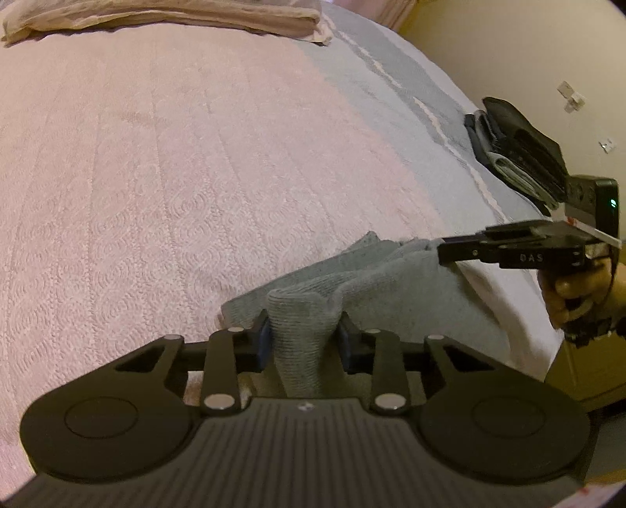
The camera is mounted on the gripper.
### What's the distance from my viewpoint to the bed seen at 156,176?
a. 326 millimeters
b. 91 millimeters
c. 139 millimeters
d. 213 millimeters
d

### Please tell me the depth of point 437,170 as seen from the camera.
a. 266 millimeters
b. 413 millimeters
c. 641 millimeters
b

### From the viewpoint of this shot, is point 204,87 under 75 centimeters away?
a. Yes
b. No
a

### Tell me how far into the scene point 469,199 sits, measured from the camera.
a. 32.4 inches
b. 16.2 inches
b

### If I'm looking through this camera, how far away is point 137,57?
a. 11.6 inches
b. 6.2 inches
a

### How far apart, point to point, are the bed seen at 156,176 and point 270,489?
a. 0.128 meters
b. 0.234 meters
b

